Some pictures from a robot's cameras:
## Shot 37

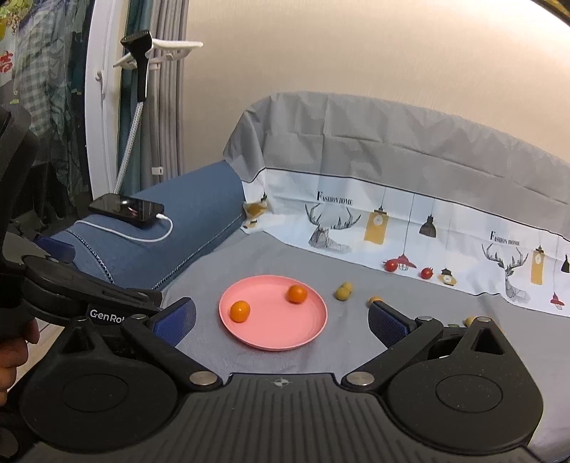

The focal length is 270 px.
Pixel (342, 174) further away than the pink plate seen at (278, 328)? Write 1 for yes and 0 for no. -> 1
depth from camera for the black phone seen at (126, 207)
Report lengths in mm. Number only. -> 459
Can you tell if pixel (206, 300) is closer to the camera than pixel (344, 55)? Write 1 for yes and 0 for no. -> 1
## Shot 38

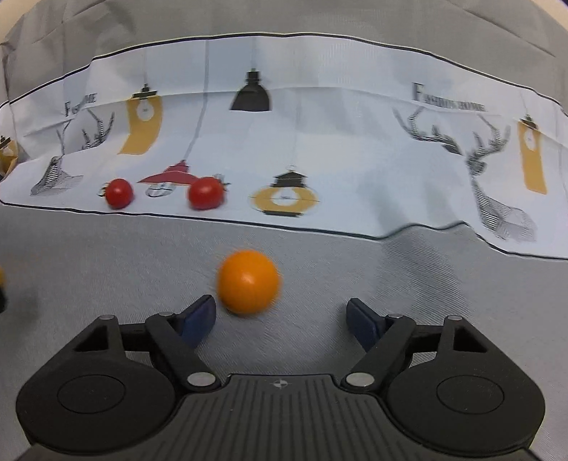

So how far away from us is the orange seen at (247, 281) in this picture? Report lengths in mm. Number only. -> 139
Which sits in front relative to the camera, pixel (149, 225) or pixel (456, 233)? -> pixel (456, 233)
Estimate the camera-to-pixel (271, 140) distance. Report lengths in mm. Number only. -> 323
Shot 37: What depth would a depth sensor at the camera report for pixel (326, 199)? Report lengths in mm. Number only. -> 833
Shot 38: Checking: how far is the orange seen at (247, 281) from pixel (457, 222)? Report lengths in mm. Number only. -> 180
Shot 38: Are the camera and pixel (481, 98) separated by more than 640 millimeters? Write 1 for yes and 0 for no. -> 0
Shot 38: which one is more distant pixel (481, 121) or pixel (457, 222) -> pixel (481, 121)
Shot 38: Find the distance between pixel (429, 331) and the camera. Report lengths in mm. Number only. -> 81
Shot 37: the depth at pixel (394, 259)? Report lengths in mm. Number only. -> 702
